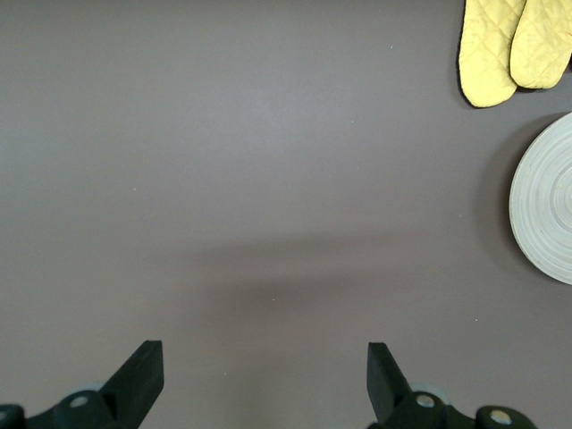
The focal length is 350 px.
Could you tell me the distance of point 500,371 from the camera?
2.057 feet

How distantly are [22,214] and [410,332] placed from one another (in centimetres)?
69.1

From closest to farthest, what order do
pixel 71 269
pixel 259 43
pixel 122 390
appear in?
pixel 122 390 → pixel 259 43 → pixel 71 269

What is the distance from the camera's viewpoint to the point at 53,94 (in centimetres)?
54.0

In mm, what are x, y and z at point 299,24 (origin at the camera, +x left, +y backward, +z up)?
(-17, -532, 300)

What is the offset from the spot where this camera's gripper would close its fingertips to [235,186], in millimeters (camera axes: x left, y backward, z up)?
(76, -401, 114)

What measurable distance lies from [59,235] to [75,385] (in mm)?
275

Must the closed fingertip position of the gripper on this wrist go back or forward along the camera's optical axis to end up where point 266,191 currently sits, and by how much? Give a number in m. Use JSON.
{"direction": "forward", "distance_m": 0.403}

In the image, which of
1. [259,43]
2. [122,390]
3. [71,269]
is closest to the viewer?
[122,390]

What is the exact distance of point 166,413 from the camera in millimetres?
627

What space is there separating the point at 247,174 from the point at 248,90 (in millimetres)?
132

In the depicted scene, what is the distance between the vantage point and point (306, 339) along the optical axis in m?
0.609

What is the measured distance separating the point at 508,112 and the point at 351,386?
54.1 centimetres

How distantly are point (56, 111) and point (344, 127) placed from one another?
45.8cm

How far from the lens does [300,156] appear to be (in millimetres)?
561

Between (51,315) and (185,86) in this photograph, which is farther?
(51,315)

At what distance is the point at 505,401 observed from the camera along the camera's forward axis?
2.088 feet

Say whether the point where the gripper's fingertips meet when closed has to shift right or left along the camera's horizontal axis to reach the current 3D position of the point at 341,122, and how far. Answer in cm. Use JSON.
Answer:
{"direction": "right", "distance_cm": 9.6}

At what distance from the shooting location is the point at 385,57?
54.2cm

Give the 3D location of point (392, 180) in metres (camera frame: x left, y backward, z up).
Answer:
(-0.172, -0.571, 0.062)

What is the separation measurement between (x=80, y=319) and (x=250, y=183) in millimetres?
381

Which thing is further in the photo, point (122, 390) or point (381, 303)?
point (381, 303)

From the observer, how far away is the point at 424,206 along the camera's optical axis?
579 mm

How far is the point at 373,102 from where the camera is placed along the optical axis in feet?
1.811

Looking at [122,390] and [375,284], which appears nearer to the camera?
[122,390]

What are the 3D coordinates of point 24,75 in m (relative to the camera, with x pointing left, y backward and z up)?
(0.411, -0.535, 0.222)

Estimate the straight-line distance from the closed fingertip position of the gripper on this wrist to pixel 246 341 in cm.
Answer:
47.4
